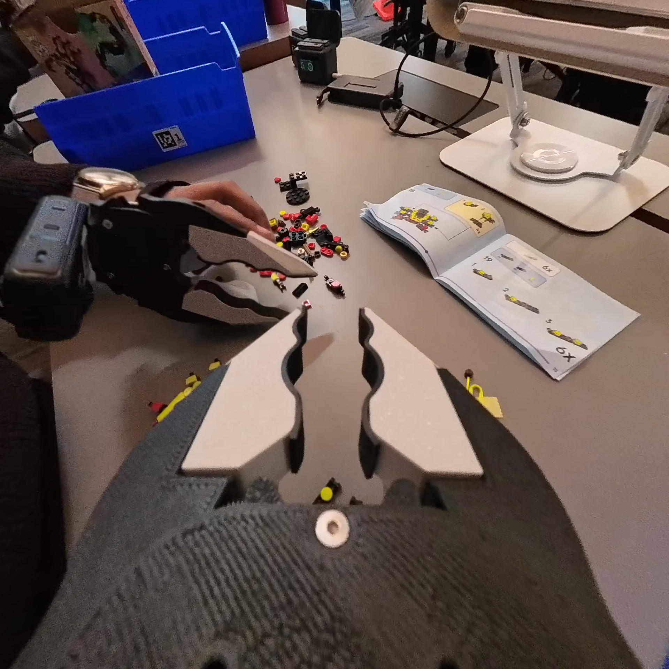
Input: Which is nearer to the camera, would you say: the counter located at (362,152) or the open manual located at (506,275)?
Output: The open manual.
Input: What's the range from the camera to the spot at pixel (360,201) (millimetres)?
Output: 361 mm.
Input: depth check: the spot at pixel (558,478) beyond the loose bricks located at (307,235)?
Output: No.
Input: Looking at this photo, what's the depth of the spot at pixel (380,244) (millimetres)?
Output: 317 mm.
